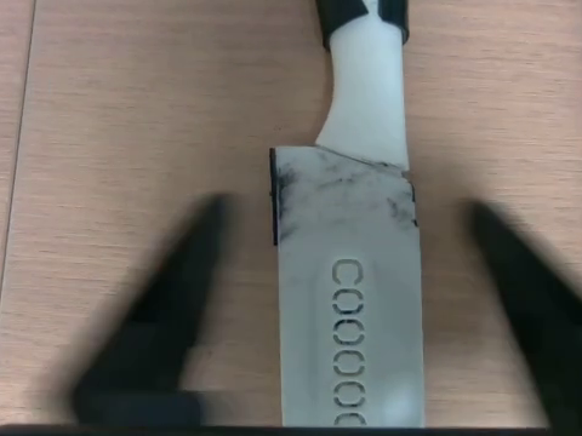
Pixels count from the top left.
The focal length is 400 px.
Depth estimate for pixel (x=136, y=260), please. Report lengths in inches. 6.0 inches.
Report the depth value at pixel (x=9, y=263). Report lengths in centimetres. 15.5 centimetres.
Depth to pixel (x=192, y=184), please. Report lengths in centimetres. 15.7 centimetres.
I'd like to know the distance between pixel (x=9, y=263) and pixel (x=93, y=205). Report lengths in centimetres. 3.7 centimetres.
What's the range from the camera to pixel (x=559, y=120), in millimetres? 149 millimetres.
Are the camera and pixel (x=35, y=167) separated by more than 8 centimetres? Yes.
